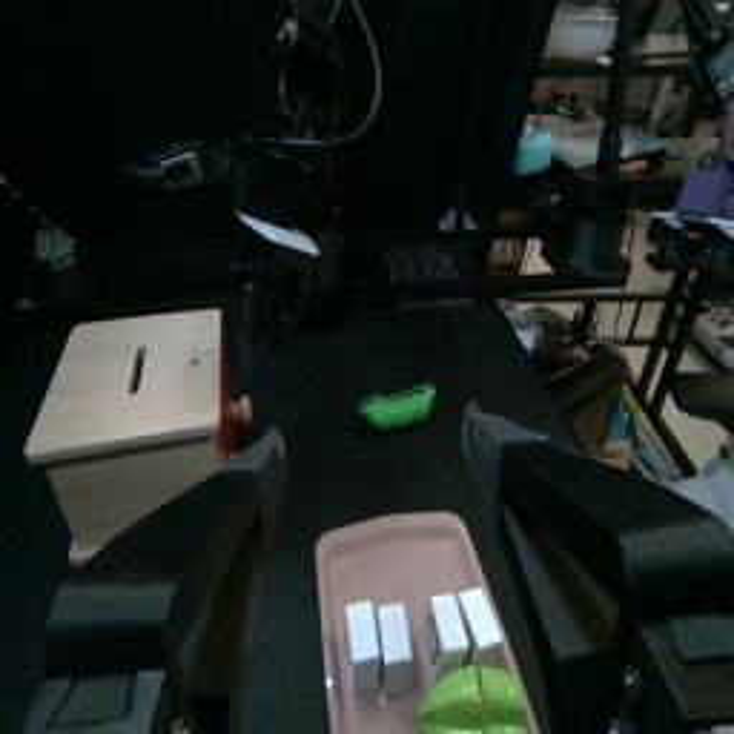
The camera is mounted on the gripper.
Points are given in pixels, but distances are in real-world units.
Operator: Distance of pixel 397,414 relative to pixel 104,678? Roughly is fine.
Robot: 47 centimetres
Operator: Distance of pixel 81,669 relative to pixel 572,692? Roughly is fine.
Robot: 10 centimetres
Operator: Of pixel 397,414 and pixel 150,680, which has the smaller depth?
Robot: Pixel 150,680
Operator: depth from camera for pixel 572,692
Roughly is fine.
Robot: 10 centimetres
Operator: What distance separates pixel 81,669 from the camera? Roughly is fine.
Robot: 7 centimetres
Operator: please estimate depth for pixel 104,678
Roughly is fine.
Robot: 7 centimetres
